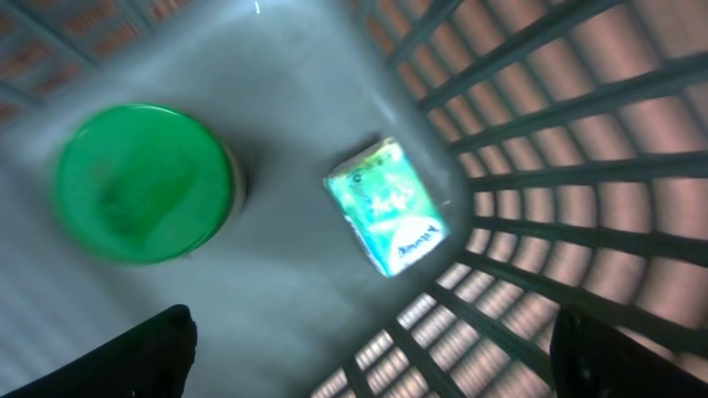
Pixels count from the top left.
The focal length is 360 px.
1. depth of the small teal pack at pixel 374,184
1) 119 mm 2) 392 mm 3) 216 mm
3) 216 mm
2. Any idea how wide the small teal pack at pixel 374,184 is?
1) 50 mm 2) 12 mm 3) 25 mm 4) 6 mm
1) 50 mm
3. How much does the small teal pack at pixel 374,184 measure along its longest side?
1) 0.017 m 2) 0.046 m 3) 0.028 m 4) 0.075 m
4) 0.075 m
